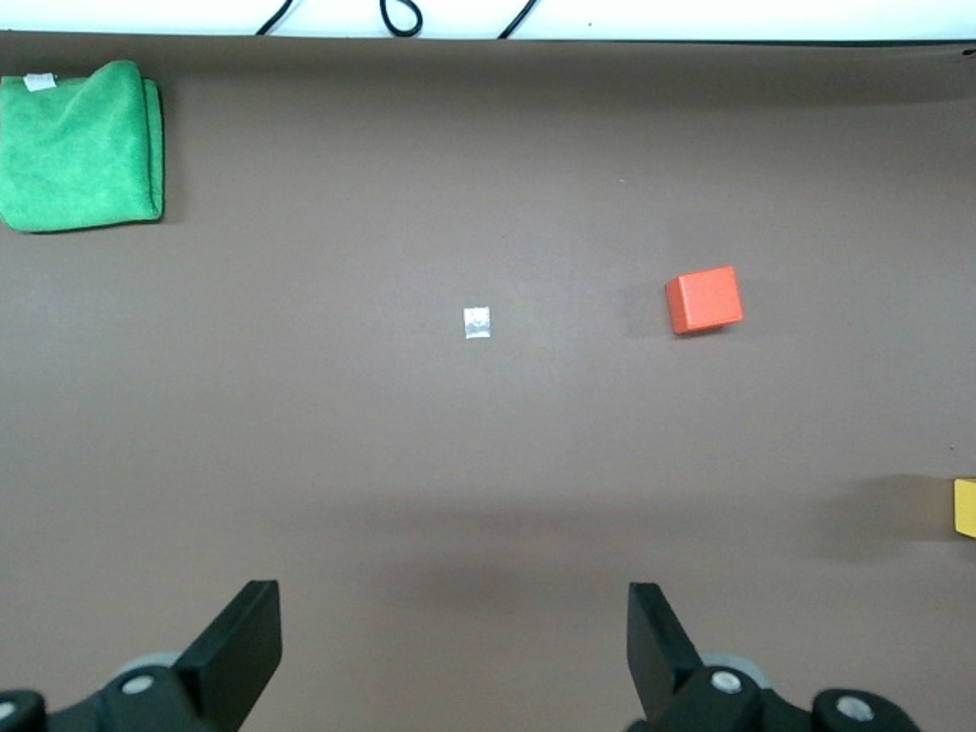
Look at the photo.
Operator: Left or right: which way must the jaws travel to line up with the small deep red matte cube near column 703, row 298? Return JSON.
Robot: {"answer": "right"}
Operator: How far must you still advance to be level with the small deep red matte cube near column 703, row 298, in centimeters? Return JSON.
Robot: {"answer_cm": 37}
